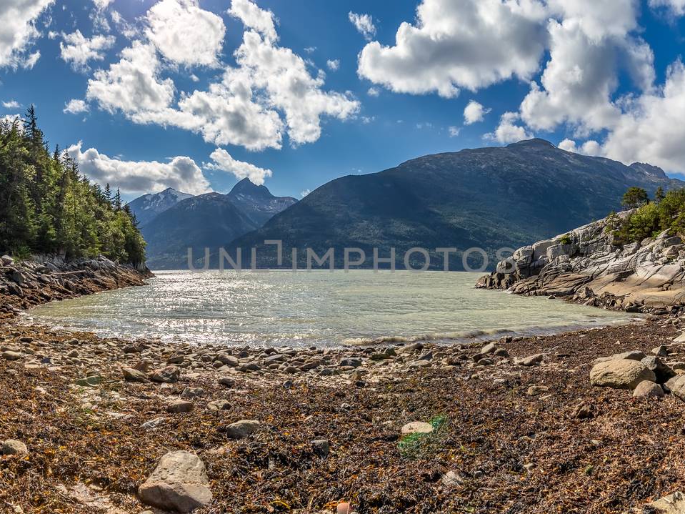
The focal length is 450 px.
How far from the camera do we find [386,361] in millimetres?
14508

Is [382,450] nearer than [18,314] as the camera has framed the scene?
Yes

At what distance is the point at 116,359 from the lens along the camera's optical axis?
13546mm

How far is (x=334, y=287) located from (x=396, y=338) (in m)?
43.8

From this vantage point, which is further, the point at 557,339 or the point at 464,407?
the point at 557,339

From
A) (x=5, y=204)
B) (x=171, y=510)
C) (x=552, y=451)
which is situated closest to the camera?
(x=171, y=510)

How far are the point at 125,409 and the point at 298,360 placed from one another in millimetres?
6461

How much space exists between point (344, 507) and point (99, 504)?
278 centimetres

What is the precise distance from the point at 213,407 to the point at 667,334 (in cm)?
1982

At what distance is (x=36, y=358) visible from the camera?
12455mm

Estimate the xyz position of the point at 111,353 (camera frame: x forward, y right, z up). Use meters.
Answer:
(14.41, -7.30, -3.06)

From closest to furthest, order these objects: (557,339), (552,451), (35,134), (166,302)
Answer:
(552,451) → (557,339) → (166,302) → (35,134)

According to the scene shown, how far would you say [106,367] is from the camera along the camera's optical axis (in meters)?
12.2

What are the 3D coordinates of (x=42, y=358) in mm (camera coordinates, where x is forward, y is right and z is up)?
(12547, -8245, -2800)

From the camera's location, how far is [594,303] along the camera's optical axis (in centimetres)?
3775

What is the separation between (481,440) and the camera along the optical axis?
6856 mm

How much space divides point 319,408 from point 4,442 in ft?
16.3

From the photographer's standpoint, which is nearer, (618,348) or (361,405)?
(361,405)

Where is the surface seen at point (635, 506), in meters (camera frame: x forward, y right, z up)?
(4.63, 3.05, -2.59)

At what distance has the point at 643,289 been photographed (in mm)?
38028

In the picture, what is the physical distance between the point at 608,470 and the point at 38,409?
8.86 metres

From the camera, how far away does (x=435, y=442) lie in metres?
6.83

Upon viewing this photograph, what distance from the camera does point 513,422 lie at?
300 inches
